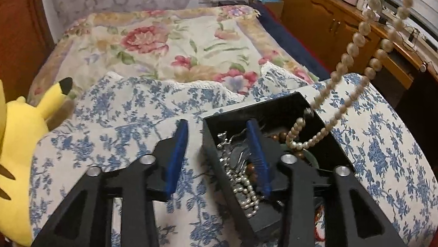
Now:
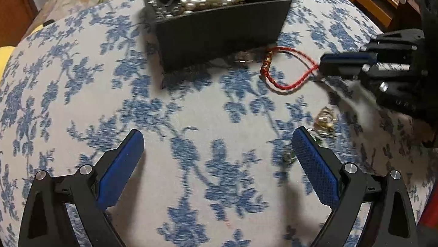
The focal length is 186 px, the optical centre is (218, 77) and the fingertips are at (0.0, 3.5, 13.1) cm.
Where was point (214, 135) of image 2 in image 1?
out of view
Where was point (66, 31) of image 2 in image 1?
[108, 160]
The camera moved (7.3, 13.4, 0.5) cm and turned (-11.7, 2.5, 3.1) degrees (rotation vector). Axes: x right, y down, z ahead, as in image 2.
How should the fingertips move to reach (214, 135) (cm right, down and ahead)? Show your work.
Same point in image 1: out of view, so can't triangulate
Depth ≈ 13.2 cm
Right of the camera = (x − centre x) × depth ÷ focal length = (214 − 218) × 13.2 ÷ 186 = -0.3 cm
Down from the camera = (y − centre y) × depth ÷ focal length = (135 − 77) × 13.2 ÷ 186 = 4.1 cm
Offset = (right, down, depth) − fingertips = (-0.3, 4.1, 13.2) − (0.0, 3.5, 13.1) = (-0.3, 0.6, 0.1) cm
Between the fingers? yes
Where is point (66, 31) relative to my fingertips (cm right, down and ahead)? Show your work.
Same point in image 1: (108, 160)
Lens distortion: too large to triangulate
Depth ≈ 18.9 cm
Right of the camera ≈ -21.2 cm
Down from the camera ≈ -6.4 cm
Offset = (right, down, depth) − fingertips = (-21.2, -6.4, 18.9) − (0.0, 3.5, 13.1) = (-21.2, -9.9, 5.8) cm
Between the fingers? no
